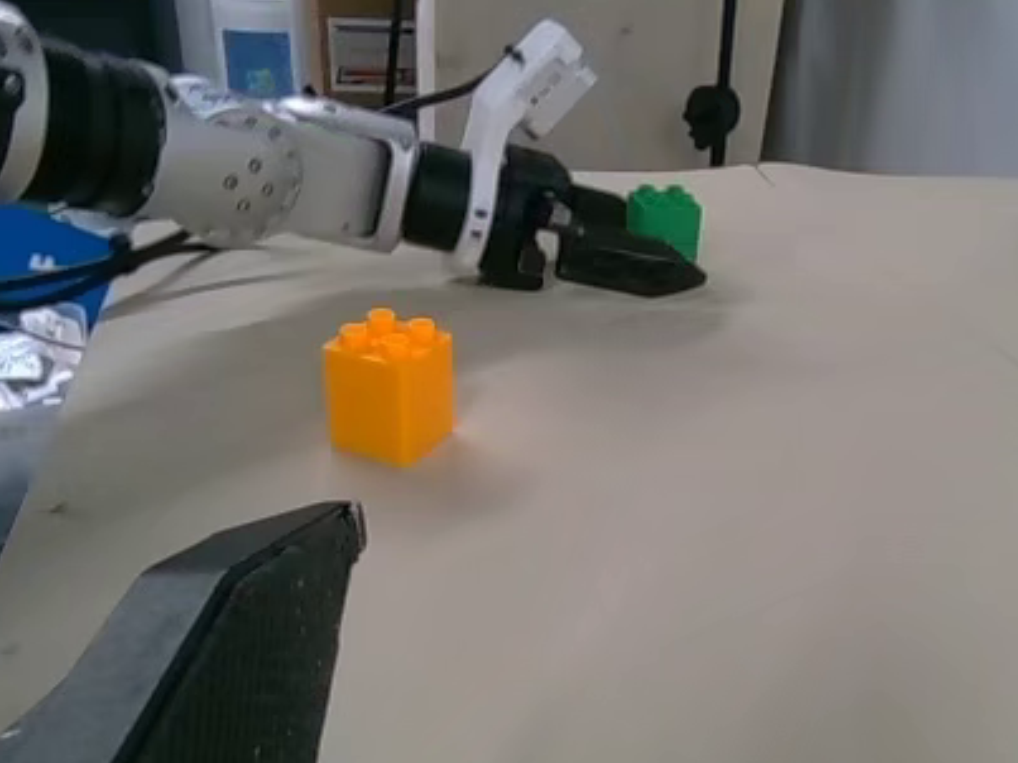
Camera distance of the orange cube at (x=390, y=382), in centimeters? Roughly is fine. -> It's about 33 centimeters away.
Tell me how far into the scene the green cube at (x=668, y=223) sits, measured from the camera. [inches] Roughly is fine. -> About 21 inches.
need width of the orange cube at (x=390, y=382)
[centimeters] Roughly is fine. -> 4 centimeters
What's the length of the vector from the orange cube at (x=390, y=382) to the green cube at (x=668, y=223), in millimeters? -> Best guess: 237 millimeters.
